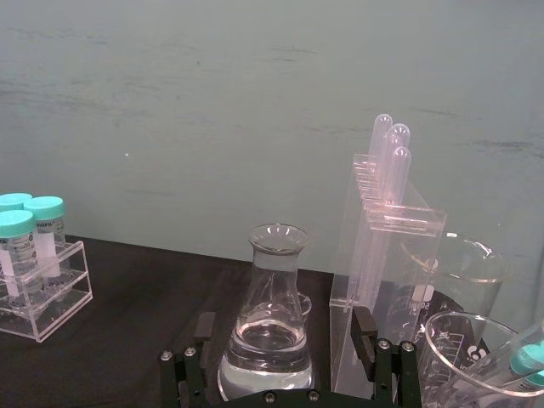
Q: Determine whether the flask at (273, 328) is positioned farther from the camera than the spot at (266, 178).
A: No
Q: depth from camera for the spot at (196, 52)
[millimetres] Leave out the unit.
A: 639
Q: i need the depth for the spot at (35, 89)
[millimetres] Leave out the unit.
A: 724
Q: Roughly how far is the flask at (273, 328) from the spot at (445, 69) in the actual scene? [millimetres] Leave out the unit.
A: 572
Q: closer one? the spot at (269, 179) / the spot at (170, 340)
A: spot at (170, 340)
